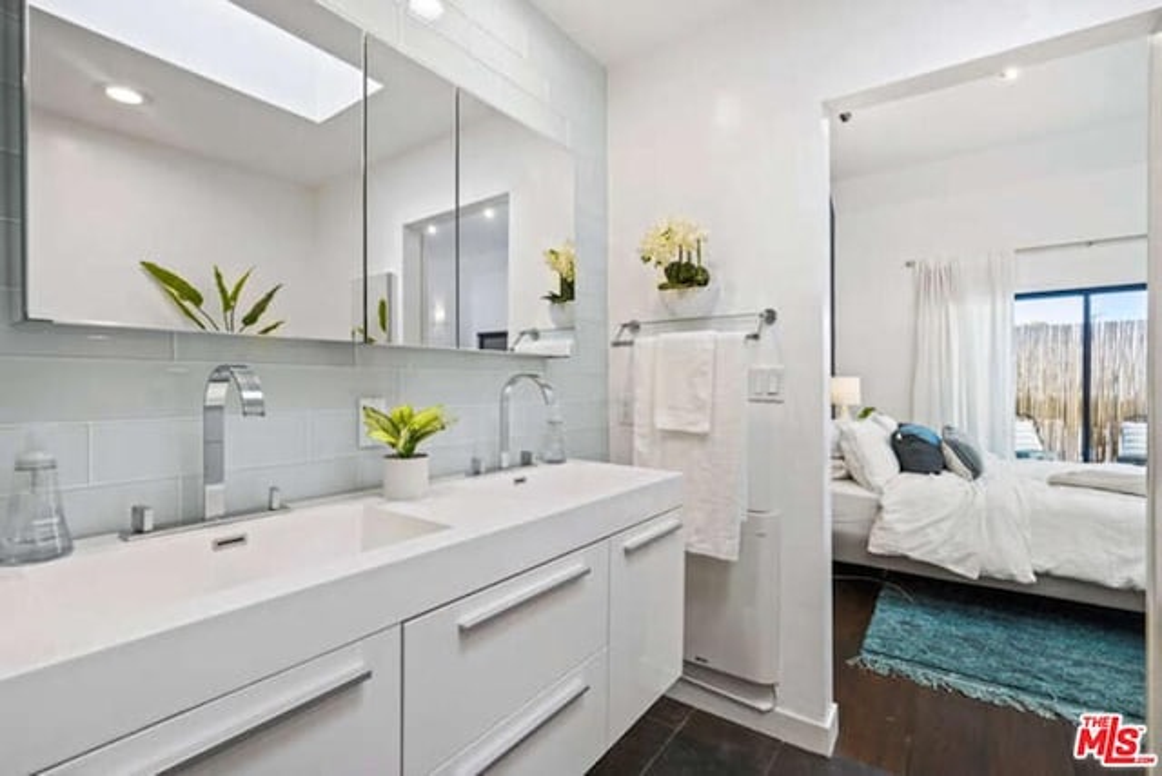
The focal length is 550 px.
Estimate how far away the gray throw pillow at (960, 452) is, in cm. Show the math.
Edge pixels: (951, 426), (972, 479)
Physical size ≈ 31.9 cm
Size in pixels = √((972 − 951)² + (479 − 426)²) = 57 px
Distance = focal length × physical size / size in pixels = 550 × 31.9 / 57 = 307.8 cm
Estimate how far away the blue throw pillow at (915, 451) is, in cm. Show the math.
Edge pixels: (891, 447), (943, 447)
Physical size ≈ 28.9 cm
Size in pixels = 943 − 891 = 52 px
Distance = focal length × physical size / size in pixels = 550 × 28.9 / 52 = 305.7 cm
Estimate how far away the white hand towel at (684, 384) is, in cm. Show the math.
Edge pixels: (687, 332), (684, 433)
Physical size ≈ 34.0 cm
Size in pixels = √((687 − 684)² + (433 − 332)²) = 101 px
Distance = focal length × physical size / size in pixels = 550 × 34.0 / 101 = 185.1 cm
